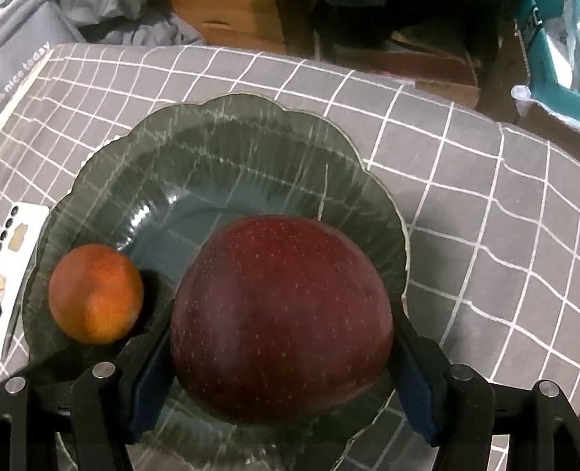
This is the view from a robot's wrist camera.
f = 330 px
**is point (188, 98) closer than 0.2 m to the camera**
no

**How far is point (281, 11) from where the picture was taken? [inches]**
22.0 in or so.

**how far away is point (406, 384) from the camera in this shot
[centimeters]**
It's about 8.2 cm away.

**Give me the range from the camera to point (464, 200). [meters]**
Point (464, 200) sits about 0.173 m away.

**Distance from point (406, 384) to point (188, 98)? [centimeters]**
The distance is about 25.8 cm.

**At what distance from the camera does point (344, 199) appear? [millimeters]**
I'd estimate 174 mm.

